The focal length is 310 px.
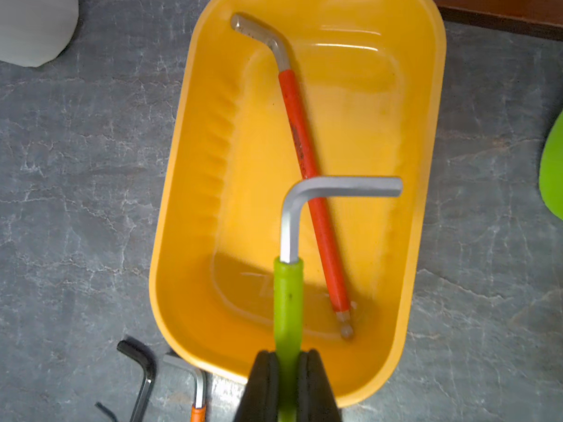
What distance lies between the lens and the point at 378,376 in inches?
6.91

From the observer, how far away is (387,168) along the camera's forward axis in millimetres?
238

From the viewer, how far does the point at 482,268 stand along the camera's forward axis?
8.86 inches

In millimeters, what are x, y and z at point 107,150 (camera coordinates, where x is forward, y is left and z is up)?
(306, 171, 56)

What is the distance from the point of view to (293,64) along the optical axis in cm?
25.7

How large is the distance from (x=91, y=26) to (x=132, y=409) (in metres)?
0.35

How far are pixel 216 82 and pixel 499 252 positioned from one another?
23.6cm

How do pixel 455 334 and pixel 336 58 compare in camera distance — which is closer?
pixel 455 334

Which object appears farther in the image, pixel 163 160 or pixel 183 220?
pixel 163 160

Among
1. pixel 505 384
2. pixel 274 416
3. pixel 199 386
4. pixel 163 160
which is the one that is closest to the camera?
pixel 274 416

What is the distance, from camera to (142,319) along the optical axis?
290 mm

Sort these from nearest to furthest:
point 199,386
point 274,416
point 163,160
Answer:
point 274,416
point 199,386
point 163,160

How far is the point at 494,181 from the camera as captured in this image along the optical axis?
22.4 cm

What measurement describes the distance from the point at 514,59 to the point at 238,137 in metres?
0.21

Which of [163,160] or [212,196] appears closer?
[212,196]

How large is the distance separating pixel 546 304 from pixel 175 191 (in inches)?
10.31

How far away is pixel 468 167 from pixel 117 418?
0.36m

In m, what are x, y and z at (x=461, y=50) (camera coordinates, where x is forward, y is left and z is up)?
(0.232, -0.135, 0.113)

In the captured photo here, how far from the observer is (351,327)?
234 millimetres

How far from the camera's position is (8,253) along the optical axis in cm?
33.2

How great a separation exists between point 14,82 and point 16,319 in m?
0.24

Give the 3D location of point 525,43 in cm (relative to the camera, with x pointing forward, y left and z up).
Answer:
(22.2, -17.6, 11.3)

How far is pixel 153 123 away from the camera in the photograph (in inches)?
11.60
